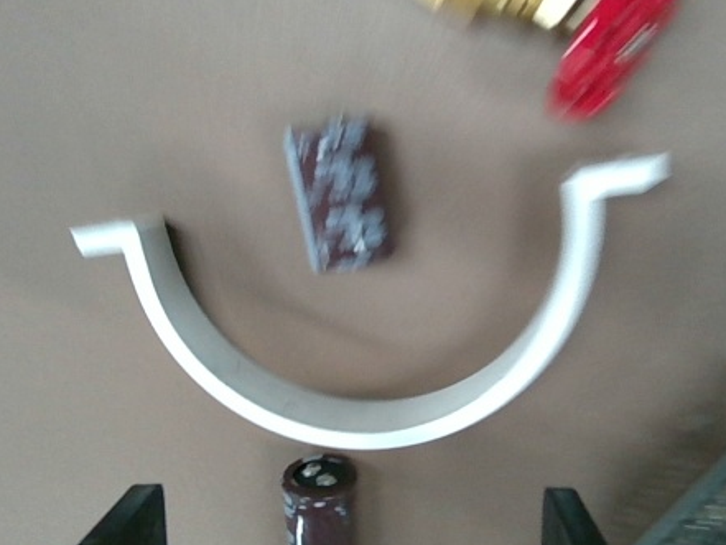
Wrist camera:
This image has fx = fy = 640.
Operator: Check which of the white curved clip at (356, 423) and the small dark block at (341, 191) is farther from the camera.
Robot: The white curved clip sits farther back.
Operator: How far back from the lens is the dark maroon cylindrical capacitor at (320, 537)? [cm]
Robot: Close to 24.5cm.
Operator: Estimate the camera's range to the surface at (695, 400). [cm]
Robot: Close to 22.0cm.
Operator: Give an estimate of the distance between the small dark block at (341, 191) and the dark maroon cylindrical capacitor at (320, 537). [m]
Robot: Straight line: 0.135m.
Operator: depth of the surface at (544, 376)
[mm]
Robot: The camera is 231mm from the surface at (544, 376).
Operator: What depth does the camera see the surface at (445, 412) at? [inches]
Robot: Roughly 8.7in.
